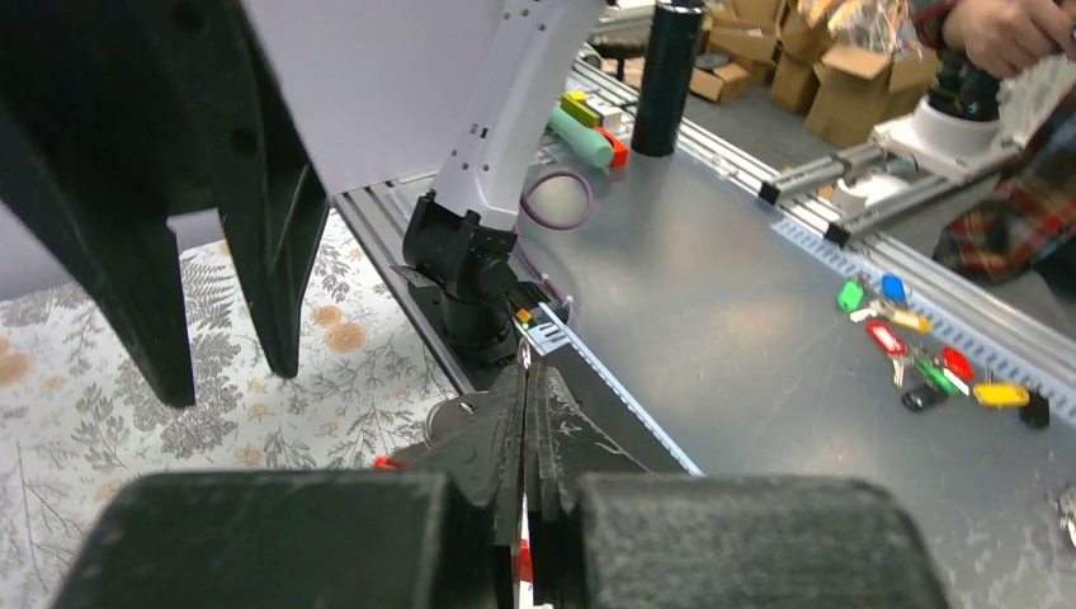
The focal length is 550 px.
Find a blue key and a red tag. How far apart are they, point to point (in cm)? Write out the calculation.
Blue key: at (895, 292), depth ≈ 62.0 cm
Red tag: at (887, 339), depth ≈ 56.5 cm
Offset across the image ≈ 6.7 cm
Depth offset = 62.0 − 56.5 = 5.5 cm
Distance = √(offset across the image² + depth offset²) = √(6.7² + 5.5²) = 8.7 cm
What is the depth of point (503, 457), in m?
0.082
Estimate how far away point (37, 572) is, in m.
0.378
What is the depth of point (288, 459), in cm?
44.7
